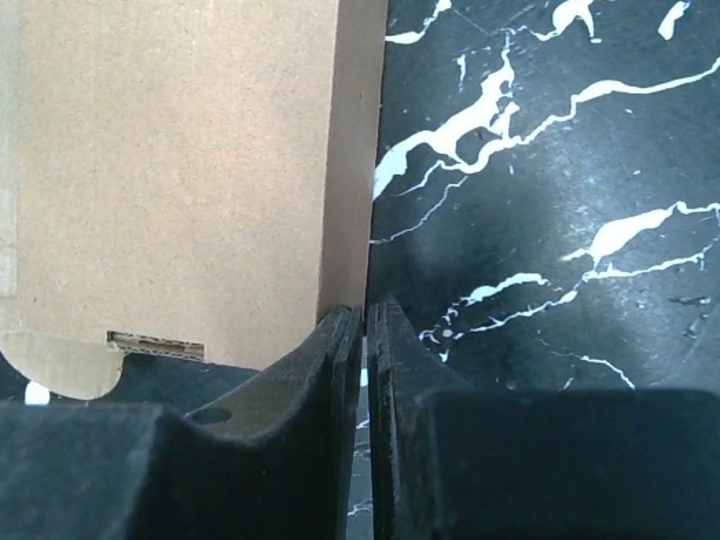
Which would the camera see as farther away: pixel (513, 360) or pixel (184, 39)?
=> Pixel (513, 360).
What depth would a depth sensor at the camera report for pixel (521, 165)?
=> 0.168 metres.
What's the as-the-crow-flies distance from pixel (704, 175) to pixel (404, 360)?
=> 0.120 metres.
How far is pixel (404, 360) from where the picture was taken?
=> 0.097 metres.
Determine the distance from pixel (513, 360) to pixel (521, 165).
=> 0.064 metres.
How distant is pixel (320, 270) from pixel (360, 62)?
=> 0.060 metres.
Let me know whether pixel (704, 175) is farther from the camera than 0.3 metres. Return a boolean.
=> False
Please report the distance between the lens and pixel (360, 62).
=> 0.148 metres.
